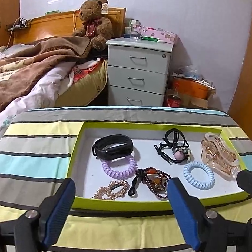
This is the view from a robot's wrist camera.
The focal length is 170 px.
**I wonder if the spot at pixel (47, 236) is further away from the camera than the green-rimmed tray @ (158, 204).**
no

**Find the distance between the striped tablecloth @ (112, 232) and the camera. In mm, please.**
~168 mm

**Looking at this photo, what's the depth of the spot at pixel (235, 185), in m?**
~0.228 m

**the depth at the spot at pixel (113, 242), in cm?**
~15.7 cm

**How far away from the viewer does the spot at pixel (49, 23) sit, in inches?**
~54.1 in

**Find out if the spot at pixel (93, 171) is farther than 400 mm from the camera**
no

